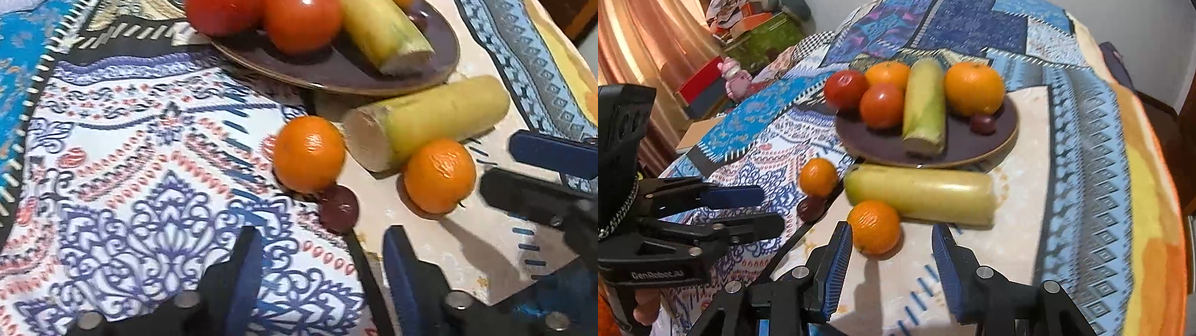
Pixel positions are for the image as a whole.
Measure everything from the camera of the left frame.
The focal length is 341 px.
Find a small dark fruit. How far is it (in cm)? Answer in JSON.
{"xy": [338, 208], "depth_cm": 14.4}
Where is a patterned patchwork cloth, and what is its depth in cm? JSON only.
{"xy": [130, 134], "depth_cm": 15.8}
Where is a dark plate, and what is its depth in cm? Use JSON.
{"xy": [351, 68], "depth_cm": 21.3}
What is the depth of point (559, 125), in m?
0.235
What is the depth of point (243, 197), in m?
0.148
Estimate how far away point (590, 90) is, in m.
0.280
